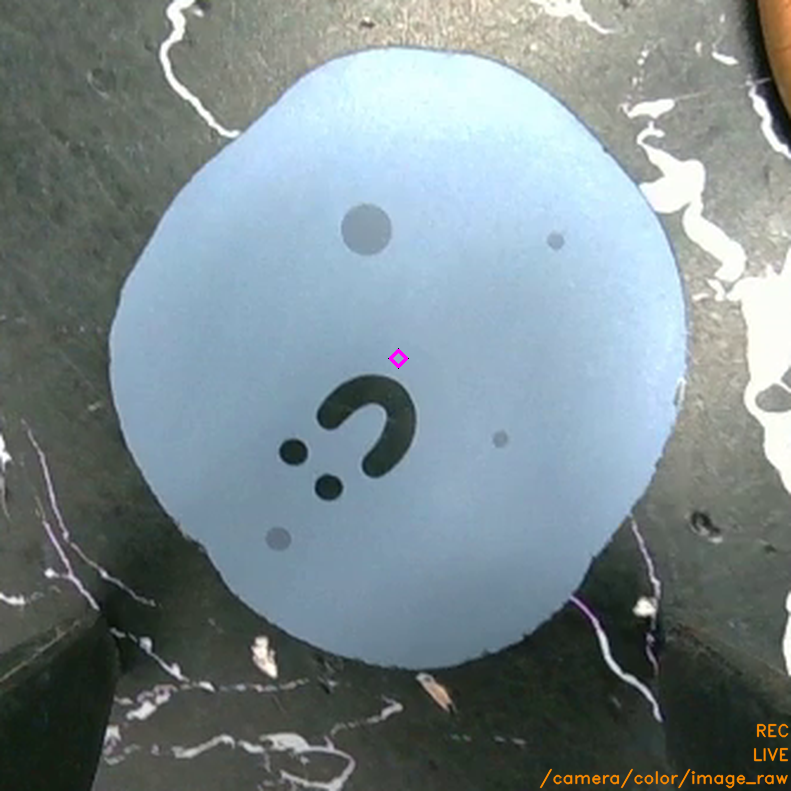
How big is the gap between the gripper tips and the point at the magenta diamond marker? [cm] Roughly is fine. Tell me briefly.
My estimate: 5 cm.
